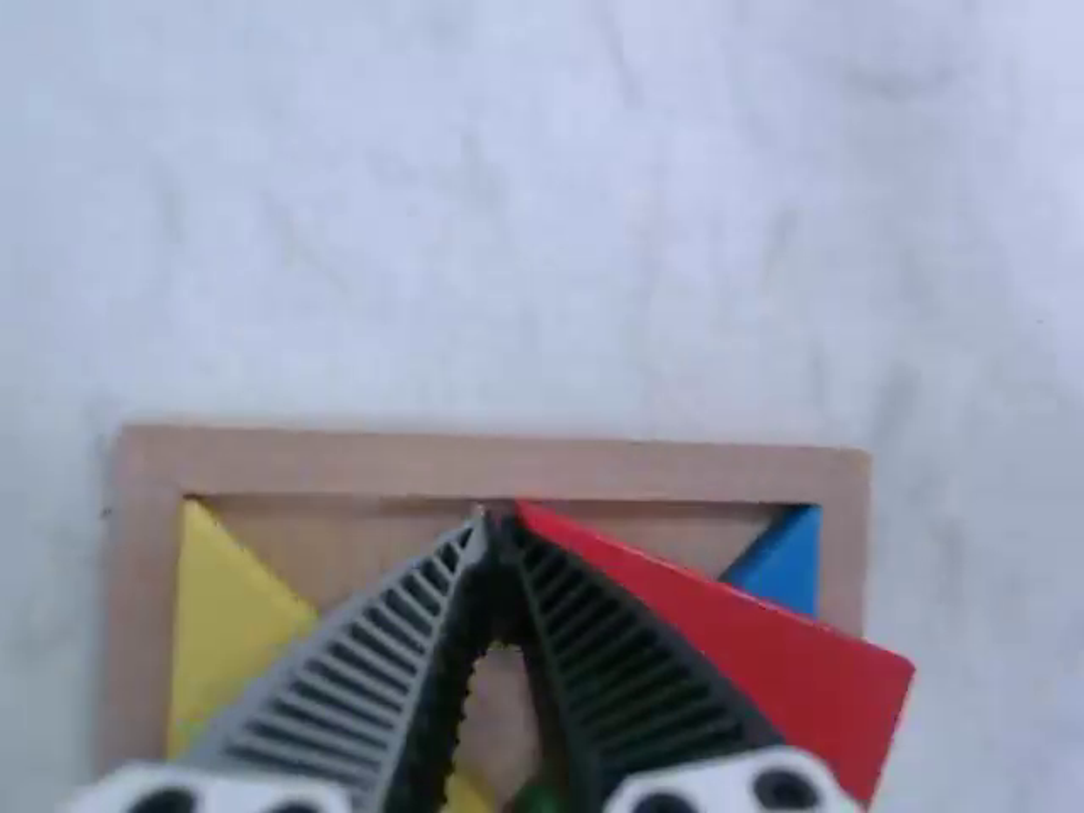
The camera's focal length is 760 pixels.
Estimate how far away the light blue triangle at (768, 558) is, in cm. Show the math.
Actual size ≈ 1.4 cm
Opposite edges: (738, 557), (818, 561)
Size in pixels = √((818 - 738)² + (561 - 557)²) = 80 px
Distance from the camera = focal length · actual size / size in pixels = 760 · 1.4 / 80 = 13.3 cm
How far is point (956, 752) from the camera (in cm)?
14.6
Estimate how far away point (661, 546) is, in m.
0.131
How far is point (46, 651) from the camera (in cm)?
11.5
